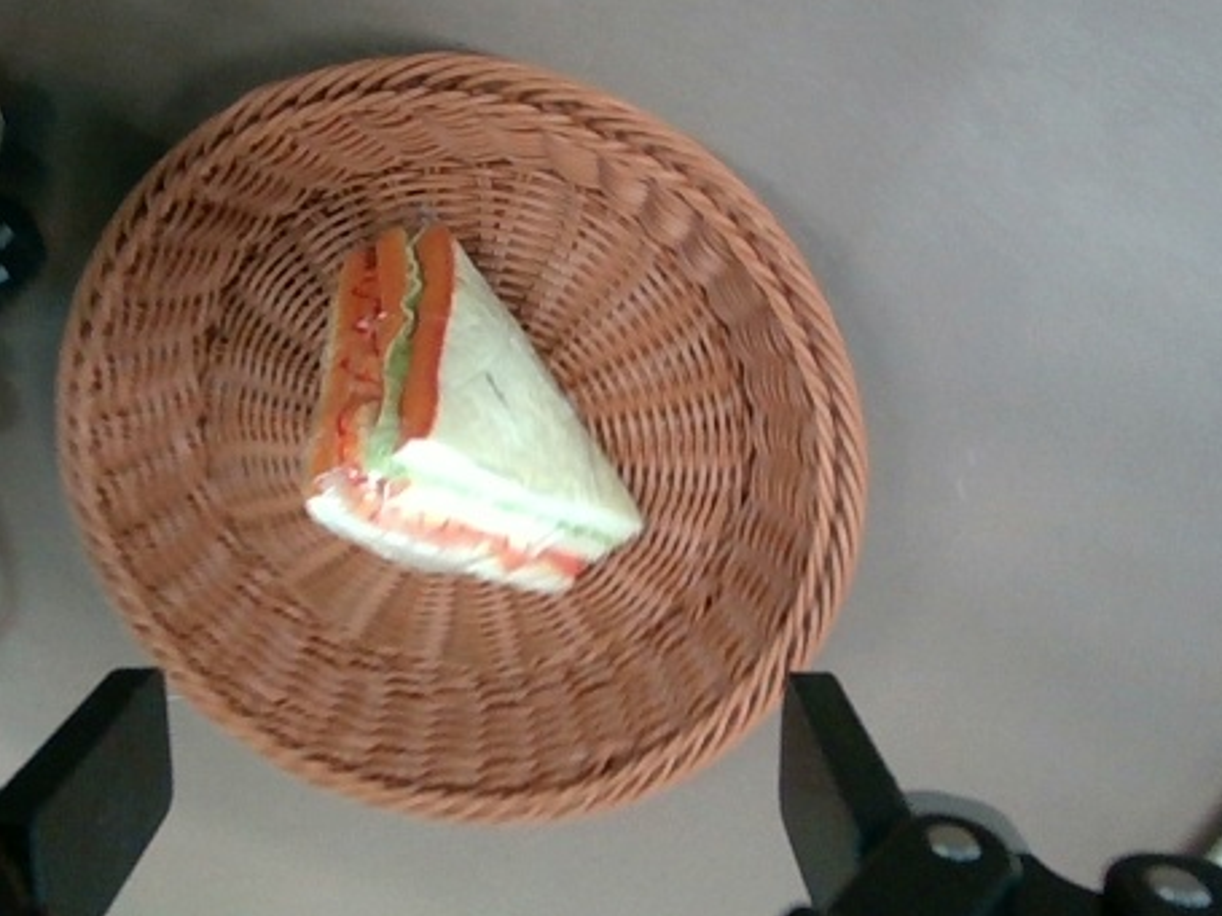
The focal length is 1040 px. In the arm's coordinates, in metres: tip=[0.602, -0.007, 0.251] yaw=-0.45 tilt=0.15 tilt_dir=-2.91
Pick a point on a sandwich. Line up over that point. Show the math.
Sandwich: at (455, 460)
Spot straight below the gripper: (598, 330)
Offset right in the picture ≈ -0.032 m
Offset up in the picture ≈ -0.011 m
Picture right, in the arm's axes = (cos(yaw), sin(yaw)) = (cos(-0.45), sin(-0.45)) = (0.900, -0.435)
Picture up, in the arm's axes = (-sin(yaw), cos(yaw)) = (0.435, 0.900)
Move = offset right × picture right + offset up × picture up = -0.032 × (0.900, -0.435) + (-0.011) × (0.435, 0.900) = (-0.034, 0.004) m
Goal = tip + move = (0.602, -0.007) + (-0.034, 0.004) = (0.568, -0.003) m
Distance to move = √((-0.034)² + 0.004²) = 0.034 m
Lined up before the move (within 0.02 m)? 0.034 ≥ 0.02, so no
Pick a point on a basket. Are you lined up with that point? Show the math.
Basket: at (425, 694)
Spot straight below the gripper: (598, 330)
Offset right in the picture ≈ -0.074 m
Offset up in the picture ≈ -0.159 m
Picture right, in the arm's axes = (cos(yaw), sin(yaw)) = (cos(-0.45), sin(-0.45)) = (0.900, -0.435)
Picture up, in the arm's axes = (-sin(yaw), cos(yaw)) = (0.435, 0.900)
Move = offset right × picture right + offset up × picture up = -0.074 × (0.900, -0.435) + (-0.159) × (0.435, 0.900) = (-0.136, -0.111) m
Goal = tip + move = (0.602, -0.007) + (-0.136, -0.111) = (0.466, -0.118) m
Distance to move = √((-0.136)² + (-0.111)²) = 0.176 m
Lined up (within 0.02 m)? 0.176 ≥ 0.02, so no
